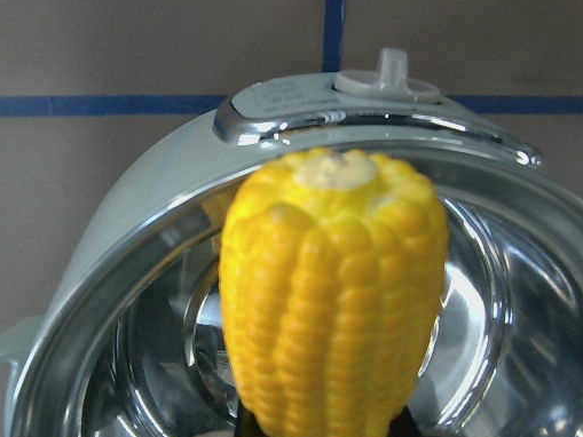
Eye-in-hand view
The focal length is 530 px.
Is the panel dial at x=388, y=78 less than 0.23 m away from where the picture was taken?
Yep

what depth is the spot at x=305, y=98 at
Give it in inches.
7.2 in

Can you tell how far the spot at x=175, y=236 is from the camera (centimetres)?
15.4 cm

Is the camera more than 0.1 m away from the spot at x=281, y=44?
Yep

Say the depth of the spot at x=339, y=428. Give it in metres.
0.122 m

